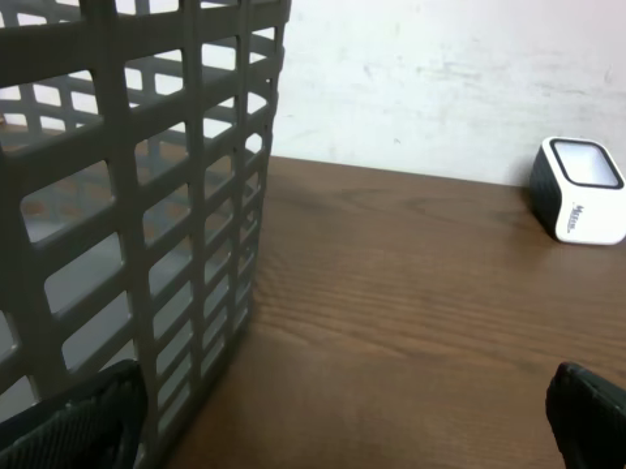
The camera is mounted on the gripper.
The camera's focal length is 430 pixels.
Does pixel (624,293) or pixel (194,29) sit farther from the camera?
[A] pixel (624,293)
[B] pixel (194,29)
[A] pixel (624,293)
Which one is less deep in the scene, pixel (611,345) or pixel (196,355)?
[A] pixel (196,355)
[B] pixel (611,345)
[A] pixel (196,355)
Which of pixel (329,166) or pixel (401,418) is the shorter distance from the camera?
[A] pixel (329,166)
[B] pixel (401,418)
[B] pixel (401,418)
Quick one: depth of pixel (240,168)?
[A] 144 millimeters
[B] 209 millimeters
[B] 209 millimeters
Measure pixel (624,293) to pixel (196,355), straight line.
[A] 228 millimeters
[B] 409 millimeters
[B] 409 millimeters
